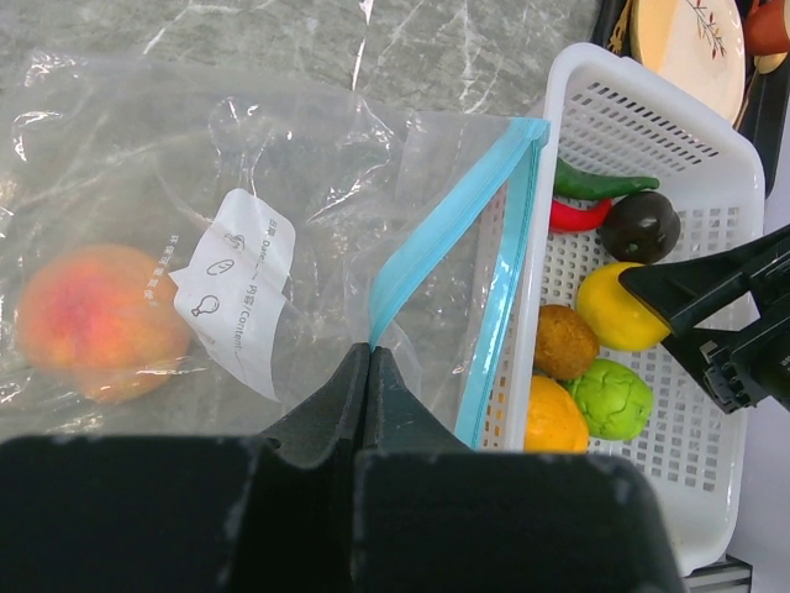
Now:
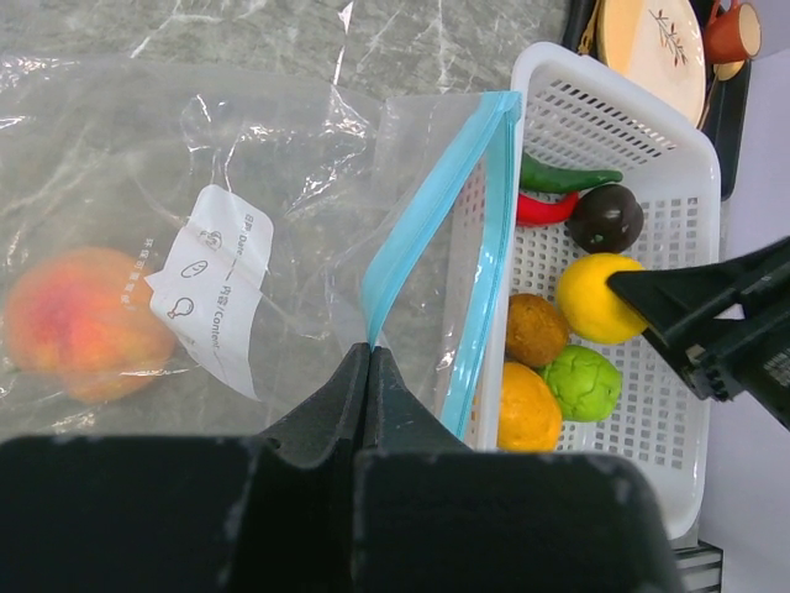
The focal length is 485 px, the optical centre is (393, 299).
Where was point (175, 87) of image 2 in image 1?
[200, 82]
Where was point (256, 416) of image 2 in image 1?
[271, 422]
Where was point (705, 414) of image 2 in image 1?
[740, 435]
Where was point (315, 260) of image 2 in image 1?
[336, 262]
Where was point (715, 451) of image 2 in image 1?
[747, 473]
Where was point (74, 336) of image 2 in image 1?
[90, 334]
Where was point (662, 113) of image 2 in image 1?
[704, 117]
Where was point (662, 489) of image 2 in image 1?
[692, 513]
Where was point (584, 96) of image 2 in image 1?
[623, 100]
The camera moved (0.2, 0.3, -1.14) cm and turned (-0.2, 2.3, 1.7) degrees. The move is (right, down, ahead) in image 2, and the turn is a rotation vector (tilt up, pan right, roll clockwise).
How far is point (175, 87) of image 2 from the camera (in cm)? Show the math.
Same point in image 1: (200, 82)
Lens distortion: small
With the camera's turn undone = (200, 82) rotated by (0.2, -2.3, -1.7) degrees = (170, 82)
Parallax in x = 170 − 175 = -5 px, too small to triangulate
Depth ≈ 29.4 cm
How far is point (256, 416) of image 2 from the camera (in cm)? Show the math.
Same point in image 1: (271, 422)
Lens distortion: small
With the camera's turn undone = (271, 422) rotated by (0.2, -2.3, -1.7) degrees = (254, 425)
Parallax in y = 425 − 416 = 9 px, too small to triangulate
Depth ≈ 31.9 cm
